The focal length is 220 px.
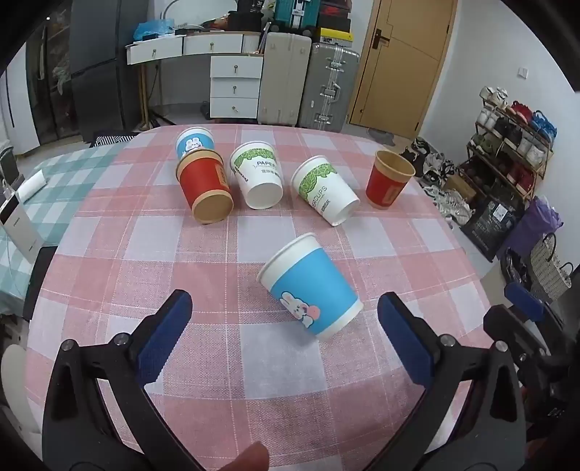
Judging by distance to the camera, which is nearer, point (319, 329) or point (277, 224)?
point (319, 329)

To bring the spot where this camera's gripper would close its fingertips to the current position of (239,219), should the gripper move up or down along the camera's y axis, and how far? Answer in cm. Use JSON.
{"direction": "up", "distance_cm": 4.6}

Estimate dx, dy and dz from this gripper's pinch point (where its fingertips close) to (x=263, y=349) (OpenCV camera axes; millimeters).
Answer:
(-20, 82, 59)

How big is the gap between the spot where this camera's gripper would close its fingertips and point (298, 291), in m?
0.056

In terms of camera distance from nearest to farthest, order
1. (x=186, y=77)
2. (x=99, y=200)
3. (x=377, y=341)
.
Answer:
(x=377, y=341)
(x=99, y=200)
(x=186, y=77)

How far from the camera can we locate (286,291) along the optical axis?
0.611 feet

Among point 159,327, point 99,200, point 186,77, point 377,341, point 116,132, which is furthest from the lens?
point 186,77

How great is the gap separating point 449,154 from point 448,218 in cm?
123.3

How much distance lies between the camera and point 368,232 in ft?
1.053

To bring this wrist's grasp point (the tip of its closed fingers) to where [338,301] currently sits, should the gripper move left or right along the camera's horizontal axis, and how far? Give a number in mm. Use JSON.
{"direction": "right", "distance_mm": 45}

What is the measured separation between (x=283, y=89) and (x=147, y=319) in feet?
5.296

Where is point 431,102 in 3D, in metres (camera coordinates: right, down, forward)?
(1.729, -1.467, 1.885)

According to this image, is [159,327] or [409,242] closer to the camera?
[159,327]

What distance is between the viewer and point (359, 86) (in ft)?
5.816

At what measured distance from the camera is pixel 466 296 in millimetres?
255

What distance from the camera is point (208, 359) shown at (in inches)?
6.83

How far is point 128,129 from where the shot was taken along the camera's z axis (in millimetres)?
1356

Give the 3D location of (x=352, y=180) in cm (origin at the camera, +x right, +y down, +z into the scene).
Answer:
(13.2, -9.0, 41.2)

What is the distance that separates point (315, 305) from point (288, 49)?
155.0 centimetres

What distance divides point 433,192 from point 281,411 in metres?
1.399

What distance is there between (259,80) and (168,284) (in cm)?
151.2

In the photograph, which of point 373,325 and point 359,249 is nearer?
point 373,325

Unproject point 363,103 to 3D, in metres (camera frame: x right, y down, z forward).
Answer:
(0.806, -1.259, 1.907)

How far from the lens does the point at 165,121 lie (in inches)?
61.21

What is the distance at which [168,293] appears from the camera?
211 mm

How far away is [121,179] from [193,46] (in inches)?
51.92

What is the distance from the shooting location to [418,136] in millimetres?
2216
